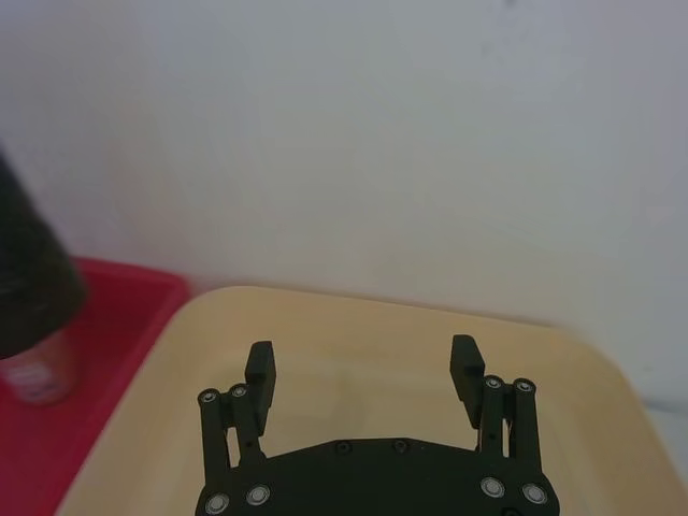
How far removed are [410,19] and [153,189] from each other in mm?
228

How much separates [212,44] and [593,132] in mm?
245

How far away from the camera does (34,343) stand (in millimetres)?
218

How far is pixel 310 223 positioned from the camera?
335 millimetres

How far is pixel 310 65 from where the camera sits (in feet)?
0.86

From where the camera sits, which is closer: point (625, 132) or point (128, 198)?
point (625, 132)

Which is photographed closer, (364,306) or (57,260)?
(57,260)

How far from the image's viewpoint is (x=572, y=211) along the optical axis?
296 mm

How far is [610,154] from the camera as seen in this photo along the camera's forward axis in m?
0.27

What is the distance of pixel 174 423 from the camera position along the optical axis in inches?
12.78

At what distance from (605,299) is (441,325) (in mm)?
132

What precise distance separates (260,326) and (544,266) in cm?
24.3

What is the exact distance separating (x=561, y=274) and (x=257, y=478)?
30.0 centimetres

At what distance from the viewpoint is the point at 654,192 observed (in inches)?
10.96

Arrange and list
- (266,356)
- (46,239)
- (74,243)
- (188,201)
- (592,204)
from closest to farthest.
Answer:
(266,356) → (46,239) → (592,204) → (188,201) → (74,243)

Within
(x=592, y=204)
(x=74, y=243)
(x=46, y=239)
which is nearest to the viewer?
(x=46, y=239)

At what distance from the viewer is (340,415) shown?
35.8 centimetres

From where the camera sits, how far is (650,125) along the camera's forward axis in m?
0.25

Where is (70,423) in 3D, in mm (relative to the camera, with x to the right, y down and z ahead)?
(-213, 128, 324)

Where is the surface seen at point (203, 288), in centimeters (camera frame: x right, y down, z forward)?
(-13.2, 2.8, 39.1)

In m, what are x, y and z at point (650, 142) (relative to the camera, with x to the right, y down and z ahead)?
(0.189, -0.072, 0.259)

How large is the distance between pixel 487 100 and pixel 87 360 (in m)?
0.38

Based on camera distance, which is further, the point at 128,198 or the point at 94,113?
the point at 128,198
